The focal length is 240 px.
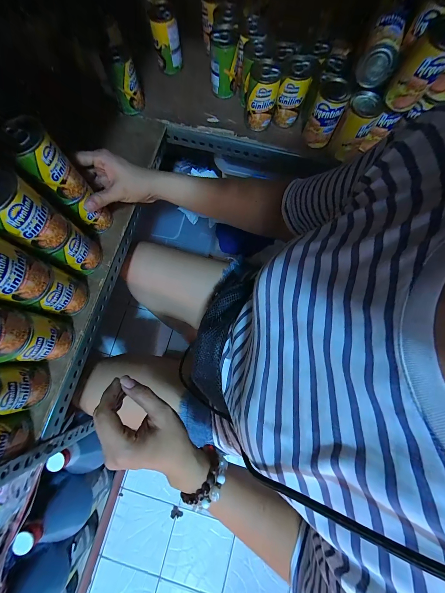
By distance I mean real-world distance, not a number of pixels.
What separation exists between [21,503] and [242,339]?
524 mm

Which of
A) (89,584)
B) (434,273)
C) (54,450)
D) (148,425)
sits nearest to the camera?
(434,273)

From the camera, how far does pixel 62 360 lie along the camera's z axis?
0.36m

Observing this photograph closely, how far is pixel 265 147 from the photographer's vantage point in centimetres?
46.9

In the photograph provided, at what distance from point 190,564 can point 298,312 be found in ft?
3.39

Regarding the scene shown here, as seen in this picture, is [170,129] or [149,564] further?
[149,564]

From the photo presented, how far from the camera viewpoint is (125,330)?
955mm

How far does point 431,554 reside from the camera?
0.11m

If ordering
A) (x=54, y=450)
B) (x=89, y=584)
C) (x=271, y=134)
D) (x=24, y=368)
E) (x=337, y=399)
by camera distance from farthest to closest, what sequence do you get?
(x=89, y=584)
(x=271, y=134)
(x=54, y=450)
(x=24, y=368)
(x=337, y=399)

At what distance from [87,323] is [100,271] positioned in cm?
8.7

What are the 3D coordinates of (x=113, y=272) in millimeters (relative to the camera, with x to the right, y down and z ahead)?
(-199, -43, 429)

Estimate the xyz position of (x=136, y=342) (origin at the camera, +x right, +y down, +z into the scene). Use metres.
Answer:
(-0.361, 0.192, 0.977)

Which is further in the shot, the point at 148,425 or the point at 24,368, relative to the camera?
the point at 24,368

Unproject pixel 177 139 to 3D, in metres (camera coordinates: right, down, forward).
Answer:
(-0.096, -0.329, 0.506)

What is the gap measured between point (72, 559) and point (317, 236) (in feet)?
2.91

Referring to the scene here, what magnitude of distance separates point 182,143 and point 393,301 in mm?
520

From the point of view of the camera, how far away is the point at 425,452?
122 millimetres

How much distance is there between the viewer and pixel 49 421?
0.35 meters

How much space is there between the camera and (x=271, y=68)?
0.40 meters

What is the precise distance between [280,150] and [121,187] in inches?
12.09

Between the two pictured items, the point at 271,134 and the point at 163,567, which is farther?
the point at 163,567

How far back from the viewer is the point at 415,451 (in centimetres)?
12.5

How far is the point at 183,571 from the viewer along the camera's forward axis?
0.74 meters
